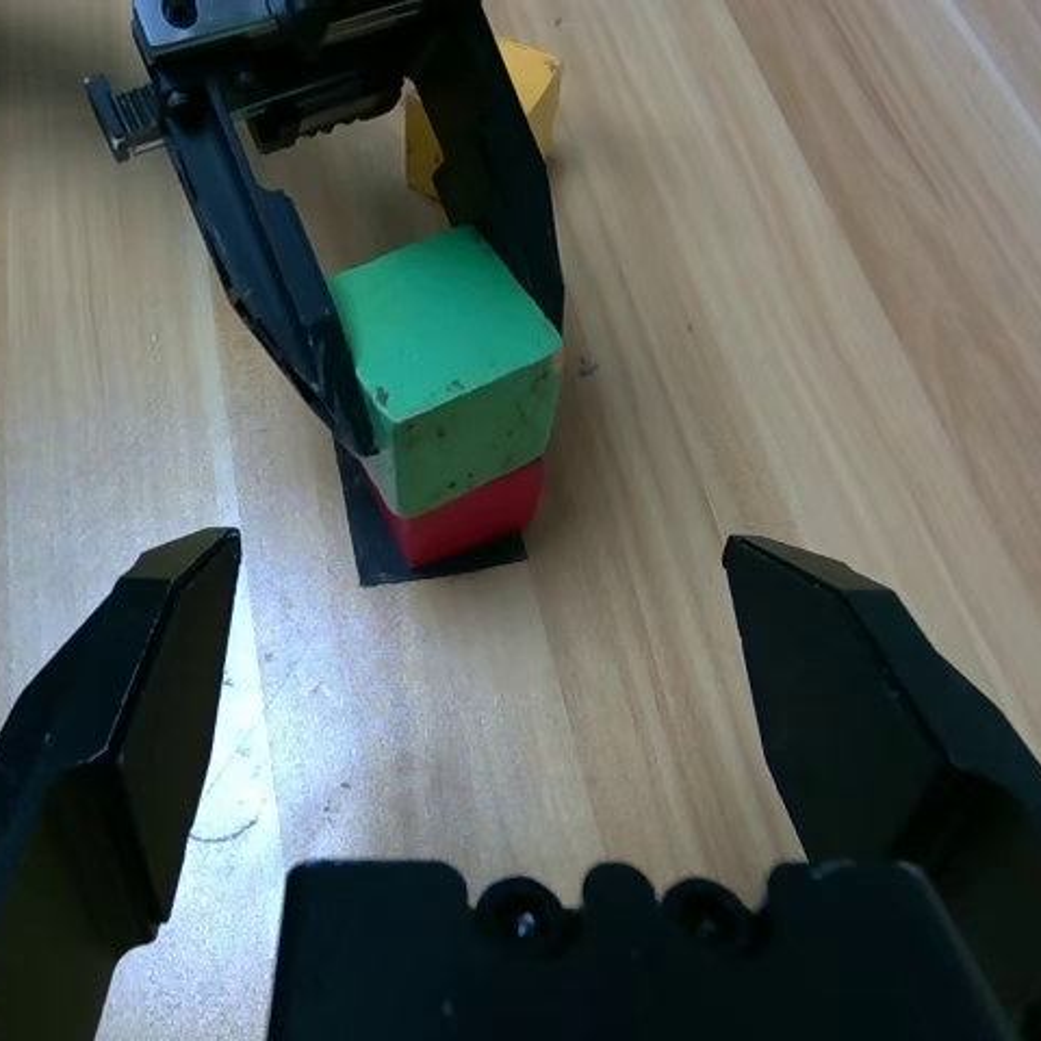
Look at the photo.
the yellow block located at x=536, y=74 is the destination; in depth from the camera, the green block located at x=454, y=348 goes farther
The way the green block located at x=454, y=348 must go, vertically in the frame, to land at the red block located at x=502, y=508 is down.
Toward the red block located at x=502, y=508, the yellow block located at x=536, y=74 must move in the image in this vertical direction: down.
